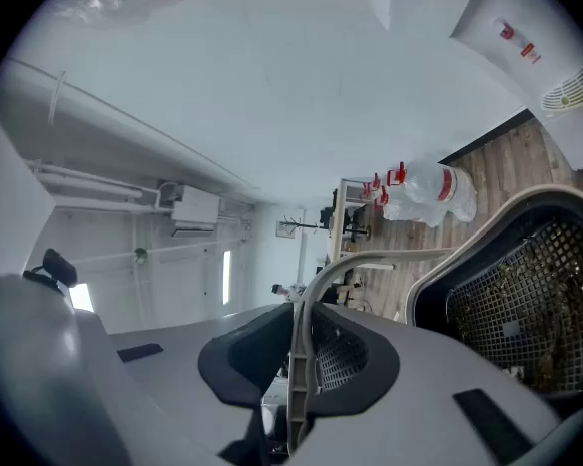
At what distance from the camera does the spot at (297, 242) appear, in m? Round it. Answer in a sentence.
The distance from the camera to the spot at (297, 242) is 4.1 m.
Is the spot at (288, 105) more than 0.3 m from where the picture was taken?
yes
which one closer to camera, the spot at (410, 240) or the spot at (242, 274)? Answer in a sentence.
Checking the spot at (410, 240) against the spot at (242, 274), the one with less depth is the spot at (410, 240).
What distance is the spot at (191, 219) from the camera at, in m? Round it. Answer in a sentence.
From where the picture was taken, the spot at (191, 219) is about 2.5 m away.
In terms of depth, which comes first from the camera: the spot at (199, 206) or the spot at (199, 283)? Answer in a sentence.
Of the spot at (199, 206) and the spot at (199, 283), the shallower in depth is the spot at (199, 206).
